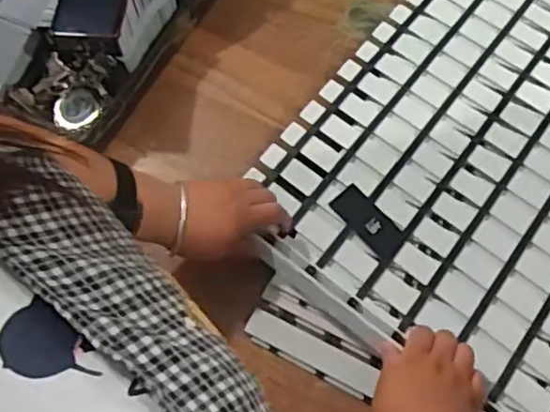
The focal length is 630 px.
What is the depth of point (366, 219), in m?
0.712
